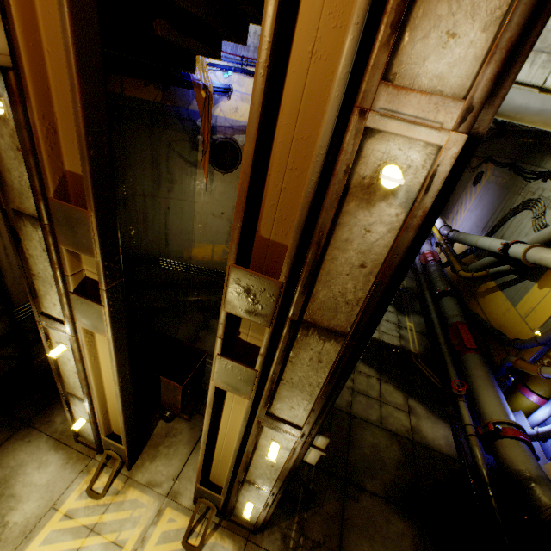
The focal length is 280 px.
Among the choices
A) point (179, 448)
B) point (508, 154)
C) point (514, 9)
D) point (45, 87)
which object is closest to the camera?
point (514, 9)

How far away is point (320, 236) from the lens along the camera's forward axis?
185cm

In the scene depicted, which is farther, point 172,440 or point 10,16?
point 172,440

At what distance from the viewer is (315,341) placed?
7.72ft

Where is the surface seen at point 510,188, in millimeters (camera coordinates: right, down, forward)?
(10092, -3722, 11852)

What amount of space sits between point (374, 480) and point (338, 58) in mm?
6949

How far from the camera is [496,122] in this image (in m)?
9.93

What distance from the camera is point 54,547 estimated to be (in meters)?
3.93

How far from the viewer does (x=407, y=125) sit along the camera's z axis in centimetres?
144

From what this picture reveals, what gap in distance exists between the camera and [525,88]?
540 cm

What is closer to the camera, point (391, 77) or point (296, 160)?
point (391, 77)

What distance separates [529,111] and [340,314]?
6.04m

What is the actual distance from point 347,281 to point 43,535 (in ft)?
18.9

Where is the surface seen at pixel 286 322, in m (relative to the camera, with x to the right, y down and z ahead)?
(0.09, 0.39, 2.29)

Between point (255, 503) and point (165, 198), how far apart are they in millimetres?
6581

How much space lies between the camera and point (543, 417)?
22.9ft

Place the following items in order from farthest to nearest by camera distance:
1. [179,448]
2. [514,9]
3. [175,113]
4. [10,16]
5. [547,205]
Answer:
[547,205], [175,113], [179,448], [10,16], [514,9]

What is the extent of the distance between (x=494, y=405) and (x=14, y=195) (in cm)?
1005

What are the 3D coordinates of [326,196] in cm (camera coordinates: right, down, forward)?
(32, -49, 173)

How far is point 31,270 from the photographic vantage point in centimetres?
313

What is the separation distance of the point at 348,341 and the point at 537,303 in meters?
9.50

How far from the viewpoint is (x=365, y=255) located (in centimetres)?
188

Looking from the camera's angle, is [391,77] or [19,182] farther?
[19,182]
